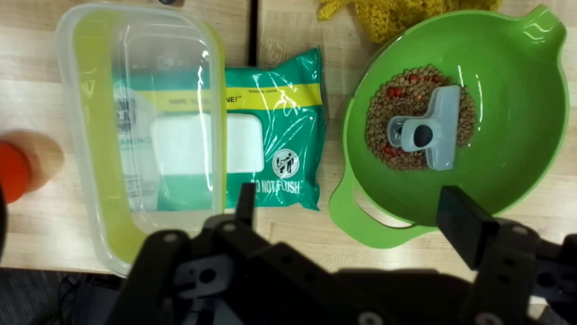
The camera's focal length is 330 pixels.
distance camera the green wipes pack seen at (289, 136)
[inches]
Around 13.1 in.

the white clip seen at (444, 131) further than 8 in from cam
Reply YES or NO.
YES.

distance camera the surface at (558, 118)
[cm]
Around 28.4 cm.

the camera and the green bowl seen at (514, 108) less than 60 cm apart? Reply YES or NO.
YES.

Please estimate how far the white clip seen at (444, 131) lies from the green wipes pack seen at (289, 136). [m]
Around 0.158 m.

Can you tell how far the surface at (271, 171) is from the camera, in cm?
Around 34.5 cm.

